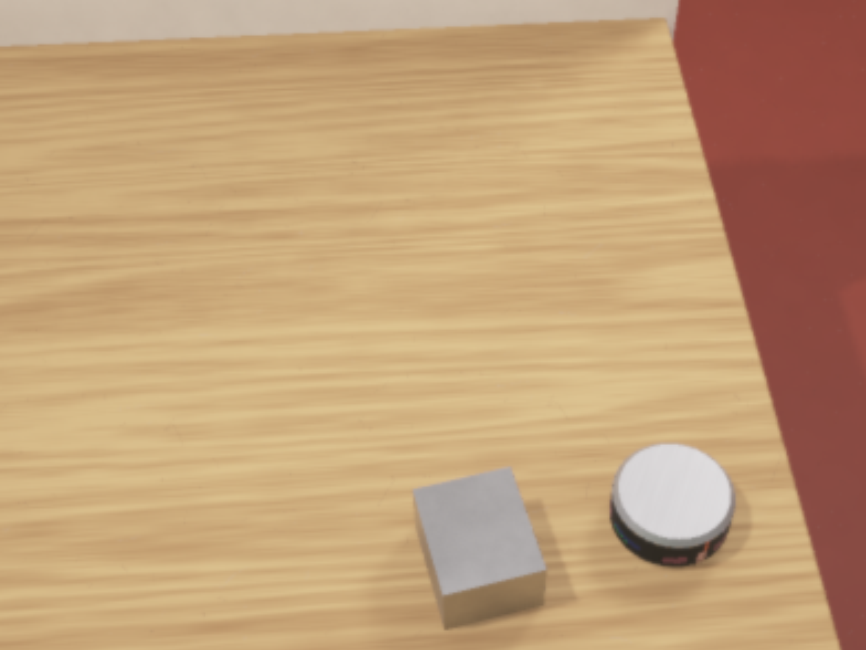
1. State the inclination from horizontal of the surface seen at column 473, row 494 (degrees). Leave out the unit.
0
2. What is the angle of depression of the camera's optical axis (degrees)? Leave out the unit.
50
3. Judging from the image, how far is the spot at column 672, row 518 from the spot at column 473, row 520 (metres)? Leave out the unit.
0.135
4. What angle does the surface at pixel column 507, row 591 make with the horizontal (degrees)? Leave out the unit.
89
